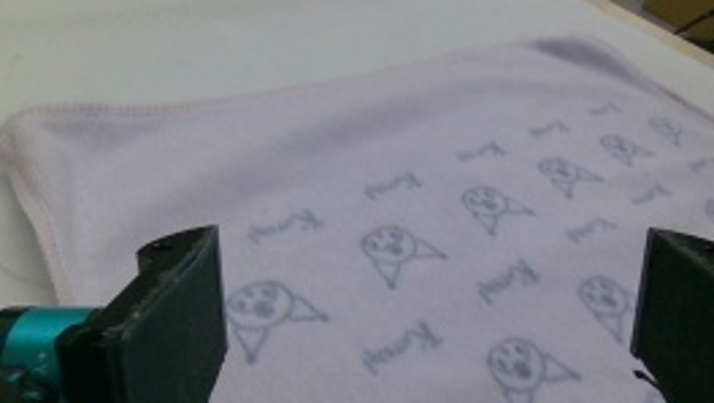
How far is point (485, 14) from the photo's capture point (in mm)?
420

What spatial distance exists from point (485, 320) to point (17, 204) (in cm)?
15.6

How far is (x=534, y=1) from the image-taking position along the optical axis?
0.472 m

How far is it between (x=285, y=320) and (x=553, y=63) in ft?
0.923

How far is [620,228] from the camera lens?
9.79 inches

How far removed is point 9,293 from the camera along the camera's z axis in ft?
0.534

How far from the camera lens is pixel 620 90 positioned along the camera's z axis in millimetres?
369

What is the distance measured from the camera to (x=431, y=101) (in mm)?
302

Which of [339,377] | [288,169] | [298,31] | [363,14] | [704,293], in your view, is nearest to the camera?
[704,293]

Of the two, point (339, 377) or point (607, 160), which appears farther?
point (607, 160)

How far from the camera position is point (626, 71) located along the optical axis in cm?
39.4

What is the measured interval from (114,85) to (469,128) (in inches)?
6.39

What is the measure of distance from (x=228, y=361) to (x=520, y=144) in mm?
186

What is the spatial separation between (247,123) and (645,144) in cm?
21.2

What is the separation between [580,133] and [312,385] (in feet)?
0.715

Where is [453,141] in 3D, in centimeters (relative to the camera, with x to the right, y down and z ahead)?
(4.5, -2.8, 27.6)

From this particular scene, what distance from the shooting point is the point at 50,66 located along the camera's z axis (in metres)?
0.256

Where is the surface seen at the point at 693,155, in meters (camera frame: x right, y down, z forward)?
(0.185, -0.025, 0.318)

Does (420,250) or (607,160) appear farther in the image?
(607,160)

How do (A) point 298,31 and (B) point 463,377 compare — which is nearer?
(B) point 463,377

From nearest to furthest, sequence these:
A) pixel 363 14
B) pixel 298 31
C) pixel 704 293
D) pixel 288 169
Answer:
pixel 704 293 < pixel 288 169 < pixel 298 31 < pixel 363 14

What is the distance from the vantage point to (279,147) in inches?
9.57

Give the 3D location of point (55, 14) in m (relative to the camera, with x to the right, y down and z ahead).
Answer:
(-0.146, -0.090, 0.292)
